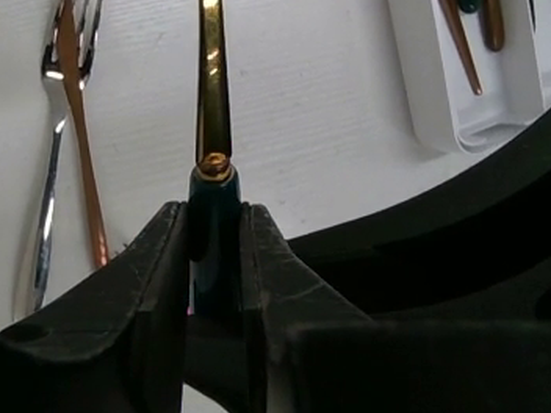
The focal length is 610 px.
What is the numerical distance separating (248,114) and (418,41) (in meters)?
0.116

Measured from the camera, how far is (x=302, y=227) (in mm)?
399

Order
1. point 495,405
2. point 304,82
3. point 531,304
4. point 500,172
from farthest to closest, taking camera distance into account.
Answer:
point 304,82 → point 500,172 → point 531,304 → point 495,405

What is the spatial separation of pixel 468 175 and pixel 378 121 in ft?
0.870

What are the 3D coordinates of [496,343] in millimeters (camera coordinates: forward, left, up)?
(35, -12, -7)

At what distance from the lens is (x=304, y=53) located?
14.76 inches

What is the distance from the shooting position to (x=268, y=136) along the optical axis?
37.6cm

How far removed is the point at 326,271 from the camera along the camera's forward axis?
0.158 metres

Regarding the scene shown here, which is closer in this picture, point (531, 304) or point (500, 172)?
point (531, 304)

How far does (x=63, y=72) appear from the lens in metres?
0.314

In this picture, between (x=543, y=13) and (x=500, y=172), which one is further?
(x=543, y=13)

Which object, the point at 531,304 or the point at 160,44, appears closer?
the point at 531,304

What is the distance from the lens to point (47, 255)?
331 mm

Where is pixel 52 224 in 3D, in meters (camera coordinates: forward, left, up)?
(0.331, 0.122, -0.010)

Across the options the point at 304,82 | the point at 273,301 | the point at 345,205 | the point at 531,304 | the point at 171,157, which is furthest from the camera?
the point at 345,205

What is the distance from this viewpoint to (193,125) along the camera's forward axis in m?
0.354

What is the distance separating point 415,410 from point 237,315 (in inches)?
4.89

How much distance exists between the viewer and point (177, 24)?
13.30 inches

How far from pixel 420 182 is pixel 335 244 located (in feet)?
0.940

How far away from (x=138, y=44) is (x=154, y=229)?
23.5 centimetres

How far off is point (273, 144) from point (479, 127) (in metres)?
0.155

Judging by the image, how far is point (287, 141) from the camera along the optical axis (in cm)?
38.2

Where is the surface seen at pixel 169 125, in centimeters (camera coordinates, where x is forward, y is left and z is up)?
(34.8, 6.1, 4.7)
